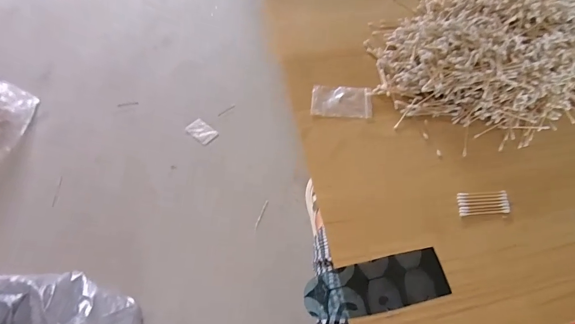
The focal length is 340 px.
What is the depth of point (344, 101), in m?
0.57
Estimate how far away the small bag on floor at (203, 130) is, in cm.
119.9
